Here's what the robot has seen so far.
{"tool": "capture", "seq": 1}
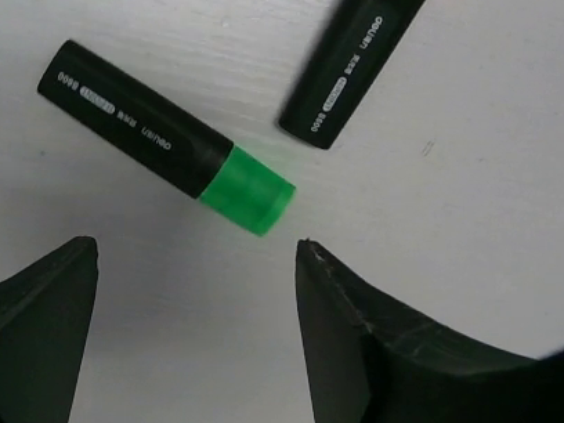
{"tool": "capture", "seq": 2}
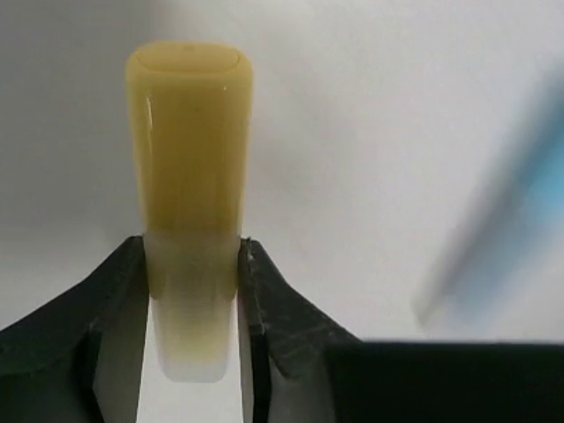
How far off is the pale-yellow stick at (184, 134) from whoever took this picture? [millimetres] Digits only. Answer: 105
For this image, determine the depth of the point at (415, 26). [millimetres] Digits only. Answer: 147
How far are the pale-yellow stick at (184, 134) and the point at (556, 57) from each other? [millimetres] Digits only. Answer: 118
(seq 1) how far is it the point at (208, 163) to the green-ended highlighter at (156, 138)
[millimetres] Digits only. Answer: 21
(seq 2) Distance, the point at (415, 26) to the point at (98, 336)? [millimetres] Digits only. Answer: 115
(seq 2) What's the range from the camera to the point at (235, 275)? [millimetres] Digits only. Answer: 142
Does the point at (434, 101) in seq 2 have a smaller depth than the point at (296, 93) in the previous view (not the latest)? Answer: Yes
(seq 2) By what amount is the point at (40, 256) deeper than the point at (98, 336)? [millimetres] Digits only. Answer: 90
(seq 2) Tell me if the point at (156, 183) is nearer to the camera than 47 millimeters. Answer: No
